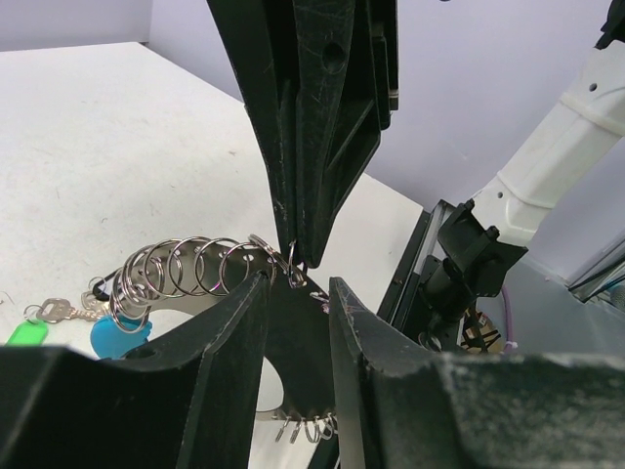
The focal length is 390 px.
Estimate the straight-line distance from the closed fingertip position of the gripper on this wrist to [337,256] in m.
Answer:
0.380

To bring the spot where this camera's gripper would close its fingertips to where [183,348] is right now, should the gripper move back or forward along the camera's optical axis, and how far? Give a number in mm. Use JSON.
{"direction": "back", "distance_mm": 72}

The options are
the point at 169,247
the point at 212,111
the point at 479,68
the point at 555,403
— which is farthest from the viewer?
the point at 212,111

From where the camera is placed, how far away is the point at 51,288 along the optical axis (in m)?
0.344

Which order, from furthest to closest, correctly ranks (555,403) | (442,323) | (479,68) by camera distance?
(479,68) → (442,323) → (555,403)

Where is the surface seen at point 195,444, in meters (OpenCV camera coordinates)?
(-0.020, 0.035, 0.065)

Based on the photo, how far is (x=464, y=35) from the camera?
0.615 meters

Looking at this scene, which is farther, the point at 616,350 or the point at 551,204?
the point at 616,350

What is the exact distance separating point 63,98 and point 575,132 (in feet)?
2.162

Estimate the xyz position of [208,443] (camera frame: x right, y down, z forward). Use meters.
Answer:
(-0.019, 0.037, 0.070)

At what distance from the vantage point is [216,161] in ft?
1.931

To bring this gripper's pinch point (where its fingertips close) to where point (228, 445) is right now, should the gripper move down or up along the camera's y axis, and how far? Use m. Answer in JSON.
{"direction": "down", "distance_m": 0.027}

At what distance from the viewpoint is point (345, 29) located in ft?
0.420

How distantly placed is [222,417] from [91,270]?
358 millimetres

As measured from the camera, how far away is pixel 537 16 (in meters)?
0.564

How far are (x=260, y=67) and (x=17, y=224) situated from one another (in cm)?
36.9

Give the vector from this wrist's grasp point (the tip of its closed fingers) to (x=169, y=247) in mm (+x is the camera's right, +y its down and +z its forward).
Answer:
(-52, -14, 7)

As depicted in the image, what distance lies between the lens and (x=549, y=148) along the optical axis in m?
0.358

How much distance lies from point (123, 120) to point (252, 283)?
55.9 cm

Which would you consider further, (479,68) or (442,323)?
(479,68)

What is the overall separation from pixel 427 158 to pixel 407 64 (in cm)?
17.2

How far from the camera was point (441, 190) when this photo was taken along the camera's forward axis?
74.8 centimetres

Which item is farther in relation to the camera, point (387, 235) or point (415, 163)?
point (415, 163)

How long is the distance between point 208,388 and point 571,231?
77.4 cm

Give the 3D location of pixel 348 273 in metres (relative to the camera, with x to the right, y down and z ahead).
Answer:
(0.050, 0.045, 0.511)

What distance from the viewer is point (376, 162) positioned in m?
0.776

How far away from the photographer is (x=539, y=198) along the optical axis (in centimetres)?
37.8
